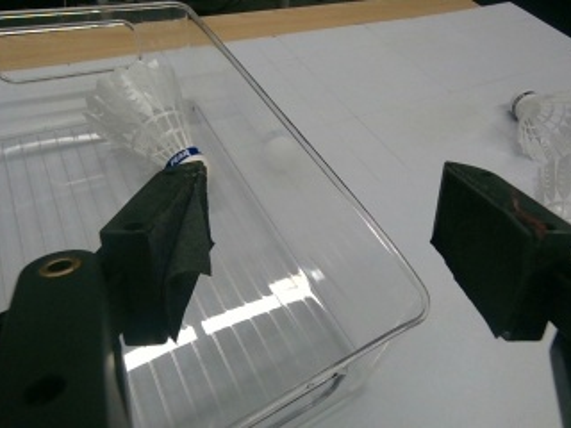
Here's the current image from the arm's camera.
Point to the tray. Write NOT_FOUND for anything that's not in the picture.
(x=40, y=205)
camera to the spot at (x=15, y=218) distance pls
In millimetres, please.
229 millimeters.
